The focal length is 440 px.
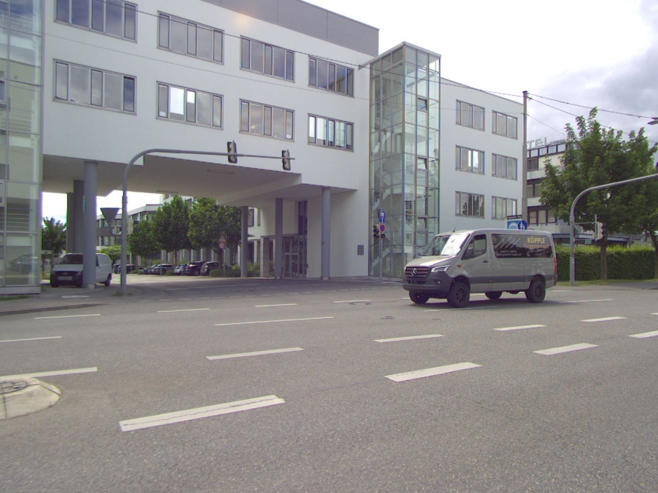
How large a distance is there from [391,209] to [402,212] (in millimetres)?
1753

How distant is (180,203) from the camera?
5677cm

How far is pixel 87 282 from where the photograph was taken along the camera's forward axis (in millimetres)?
20322

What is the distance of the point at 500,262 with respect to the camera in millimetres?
14838

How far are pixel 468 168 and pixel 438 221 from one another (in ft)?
19.0

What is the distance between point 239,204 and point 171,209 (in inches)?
558

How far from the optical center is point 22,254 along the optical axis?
17.9 meters

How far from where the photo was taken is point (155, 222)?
55.4m

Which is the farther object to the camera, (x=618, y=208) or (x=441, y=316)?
(x=618, y=208)

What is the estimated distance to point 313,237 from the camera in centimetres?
3510

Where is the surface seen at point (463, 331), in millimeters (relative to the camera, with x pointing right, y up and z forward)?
(2411, -1477, 8019)

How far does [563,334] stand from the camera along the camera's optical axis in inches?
309

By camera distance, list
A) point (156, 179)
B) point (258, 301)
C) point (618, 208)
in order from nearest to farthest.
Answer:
point (258, 301) < point (618, 208) < point (156, 179)

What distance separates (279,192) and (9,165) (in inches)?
791

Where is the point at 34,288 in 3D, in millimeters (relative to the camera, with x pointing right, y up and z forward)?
(-10886, -1486, 15556)

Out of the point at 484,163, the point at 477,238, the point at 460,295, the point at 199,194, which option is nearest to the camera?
the point at 477,238

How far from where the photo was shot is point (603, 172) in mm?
27063

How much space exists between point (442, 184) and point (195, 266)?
92.8 ft

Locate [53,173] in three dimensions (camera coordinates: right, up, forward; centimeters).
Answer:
(-1749, 446, 2689)

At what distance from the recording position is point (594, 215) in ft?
93.0

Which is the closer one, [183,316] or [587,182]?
[183,316]

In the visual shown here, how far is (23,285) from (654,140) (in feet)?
113

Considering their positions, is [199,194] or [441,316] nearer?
[441,316]
